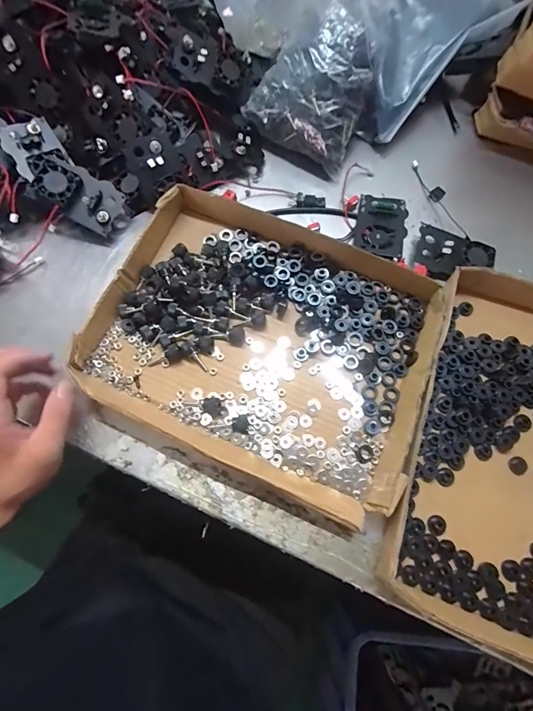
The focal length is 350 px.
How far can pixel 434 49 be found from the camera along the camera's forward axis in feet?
1.32

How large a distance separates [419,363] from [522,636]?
0.23m

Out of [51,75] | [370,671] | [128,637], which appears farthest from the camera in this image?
[370,671]

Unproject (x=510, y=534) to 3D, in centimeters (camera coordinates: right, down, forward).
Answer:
(21.2, 15.5, 30.2)

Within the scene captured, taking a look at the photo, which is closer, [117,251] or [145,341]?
[145,341]

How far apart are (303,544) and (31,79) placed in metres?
0.58

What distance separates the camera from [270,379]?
0.35 metres

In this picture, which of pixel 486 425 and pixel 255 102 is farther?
pixel 255 102

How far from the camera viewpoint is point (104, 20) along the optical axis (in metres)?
0.40

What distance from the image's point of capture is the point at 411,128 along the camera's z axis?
47.7cm

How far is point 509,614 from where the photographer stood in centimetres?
28.0

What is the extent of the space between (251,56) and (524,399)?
539 millimetres

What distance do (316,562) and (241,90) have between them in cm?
53.0

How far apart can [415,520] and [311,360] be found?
0.561 feet

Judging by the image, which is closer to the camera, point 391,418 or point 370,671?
point 391,418

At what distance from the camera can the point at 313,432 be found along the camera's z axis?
334mm

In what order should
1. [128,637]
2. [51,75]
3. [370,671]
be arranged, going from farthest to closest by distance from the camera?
[370,671]
[51,75]
[128,637]

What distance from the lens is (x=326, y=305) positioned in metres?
0.37

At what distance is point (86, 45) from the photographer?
40.6 centimetres

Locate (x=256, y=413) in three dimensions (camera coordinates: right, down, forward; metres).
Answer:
(-0.010, 0.056, 0.337)

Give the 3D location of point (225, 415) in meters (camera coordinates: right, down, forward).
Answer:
(-0.039, 0.057, 0.334)

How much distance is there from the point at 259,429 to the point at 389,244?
25.0 centimetres

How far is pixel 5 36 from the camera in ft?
1.21
